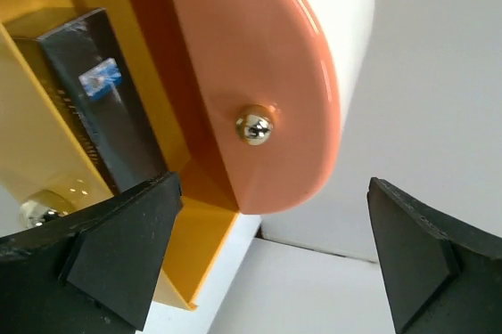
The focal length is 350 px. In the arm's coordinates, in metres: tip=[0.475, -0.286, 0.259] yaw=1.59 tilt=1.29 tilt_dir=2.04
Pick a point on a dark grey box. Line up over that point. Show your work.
Dark grey box: at (98, 116)
Going straight down, the gripper lands at: (89, 151)
Error right in the image ≈ 0.008 m
Error up in the image ≈ 0.017 m
Image right, in the arm's axes = (cos(yaw), sin(yaw)) = (cos(1.59), sin(1.59)) = (-0.019, 1.000)
Image up, in the arm's axes = (-sin(yaw), cos(yaw)) = (-1.000, -0.019)
Move = error right × image right + error up × image up = 0.008 × (-0.019, 1.000) + 0.017 × (-1.000, -0.019) = (-0.017, 0.008) m
Goal = tip + move = (0.475, -0.286) + (-0.017, 0.008) = (0.458, -0.278) m
Distance to move = √((-0.017)² + 0.008²) = 0.019 m
Lined up before the move (within 0.02 m)? 0.019 < 0.02, so yes
